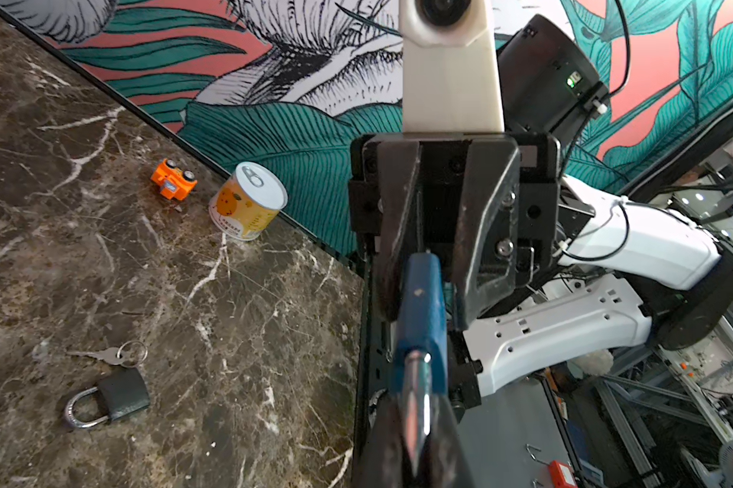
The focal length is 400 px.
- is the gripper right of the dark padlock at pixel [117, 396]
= yes
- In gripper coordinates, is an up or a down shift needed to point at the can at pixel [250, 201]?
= down
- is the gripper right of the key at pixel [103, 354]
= yes
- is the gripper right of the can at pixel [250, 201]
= yes
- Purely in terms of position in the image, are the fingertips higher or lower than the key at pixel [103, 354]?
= lower
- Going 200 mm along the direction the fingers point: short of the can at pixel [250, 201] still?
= yes
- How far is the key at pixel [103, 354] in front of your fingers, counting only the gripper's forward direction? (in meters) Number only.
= 0.174
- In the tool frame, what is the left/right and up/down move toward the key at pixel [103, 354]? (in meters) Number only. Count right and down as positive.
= (-0.247, 0.168)
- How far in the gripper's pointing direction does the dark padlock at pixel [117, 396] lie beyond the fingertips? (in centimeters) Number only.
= 14.5
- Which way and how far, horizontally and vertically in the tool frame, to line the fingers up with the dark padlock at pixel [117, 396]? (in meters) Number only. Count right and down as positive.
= (-0.219, 0.177)
